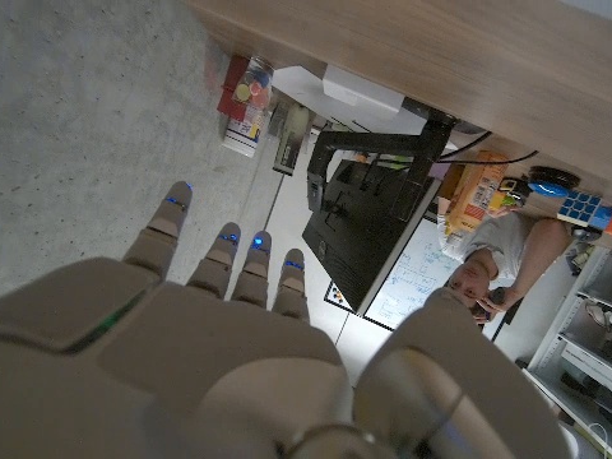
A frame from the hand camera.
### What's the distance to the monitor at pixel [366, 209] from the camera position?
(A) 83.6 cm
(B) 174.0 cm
(A) 83.6 cm

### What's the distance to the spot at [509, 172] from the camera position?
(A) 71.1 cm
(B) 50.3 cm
(A) 71.1 cm

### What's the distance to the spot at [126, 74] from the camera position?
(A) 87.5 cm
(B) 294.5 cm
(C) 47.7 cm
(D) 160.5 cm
(C) 47.7 cm

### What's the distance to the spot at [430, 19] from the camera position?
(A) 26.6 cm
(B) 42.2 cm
(A) 26.6 cm

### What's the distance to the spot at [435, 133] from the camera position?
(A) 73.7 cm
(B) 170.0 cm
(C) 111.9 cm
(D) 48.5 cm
(D) 48.5 cm

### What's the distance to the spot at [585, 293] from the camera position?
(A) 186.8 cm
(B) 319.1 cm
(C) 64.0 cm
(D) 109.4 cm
(A) 186.8 cm

